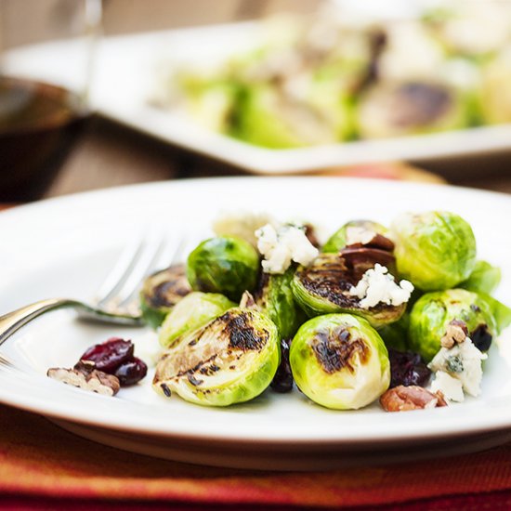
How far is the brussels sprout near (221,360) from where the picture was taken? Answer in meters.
I'd estimate 0.371 m.

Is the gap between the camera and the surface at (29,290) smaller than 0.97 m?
yes

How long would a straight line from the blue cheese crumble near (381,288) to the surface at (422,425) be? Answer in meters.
It comes to 0.068 m.

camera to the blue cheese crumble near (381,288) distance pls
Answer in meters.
It's 0.378 m away.

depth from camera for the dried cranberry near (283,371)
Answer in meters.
Its depth is about 0.380 m.

